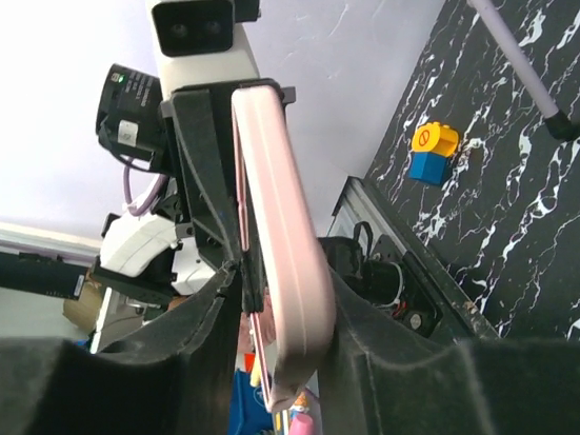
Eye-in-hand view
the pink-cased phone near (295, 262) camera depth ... 88 mm
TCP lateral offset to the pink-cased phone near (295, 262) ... 5 mm right
